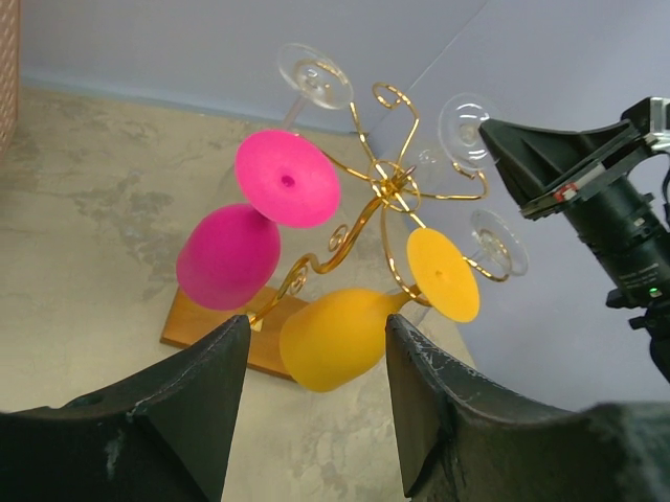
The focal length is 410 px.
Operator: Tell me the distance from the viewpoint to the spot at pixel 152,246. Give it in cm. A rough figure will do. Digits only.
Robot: 54
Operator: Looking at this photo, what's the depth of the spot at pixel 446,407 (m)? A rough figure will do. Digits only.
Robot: 0.07
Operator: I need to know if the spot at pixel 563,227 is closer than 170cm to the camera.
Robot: yep
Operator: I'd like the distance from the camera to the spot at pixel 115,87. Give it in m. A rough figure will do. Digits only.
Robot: 0.64
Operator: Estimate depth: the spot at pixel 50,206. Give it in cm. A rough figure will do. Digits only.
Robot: 49
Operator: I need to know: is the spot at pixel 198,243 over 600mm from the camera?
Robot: nope
